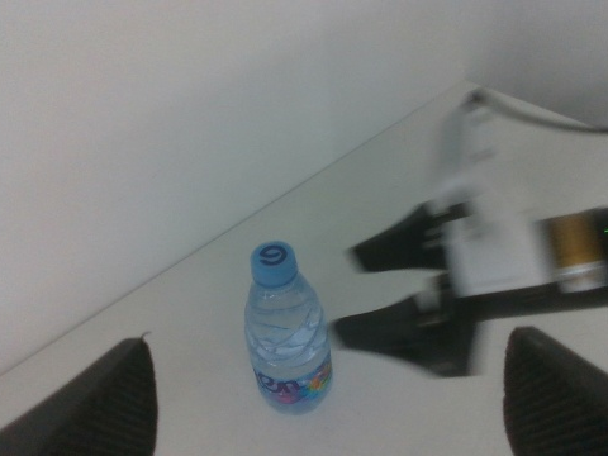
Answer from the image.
Prompt: From this vantage point, how far off is the bottle at (285, 336) in m? Reply in plain English.
Response: Along the camera's viewing axis, the bottle at (285, 336) is 0.409 m out.

Prompt: depth of the point at (234, 233)
I need it in m. Reply in plain English.
Response: The camera is separated from the point at (234, 233) by 0.710 m.

Prompt: Let me know the depth of the point at (74, 300). I need it in m. Reply in plain English.
Response: In camera coordinates, the point at (74, 300) has a depth of 0.573 m.

Prompt: What's the camera's distance to the point at (280, 411) in m? Reply in plain English.
Response: Measured from the camera, the point at (280, 411) is 0.512 m away.

Prompt: I want to know how far the point at (582, 19) is from the camera. I need it in m. Reply in plain English.
Response: Looking through the camera, the point at (582, 19) is about 0.798 m away.

Prompt: What is the depth value of the point at (67, 265) in m? Reply in plain English.
Response: The camera is separated from the point at (67, 265) by 0.552 m.

Prompt: Give me the depth of the point at (403, 42). I need it in m. Reply in plain English.
Response: Measured from the camera, the point at (403, 42) is 0.743 m away.

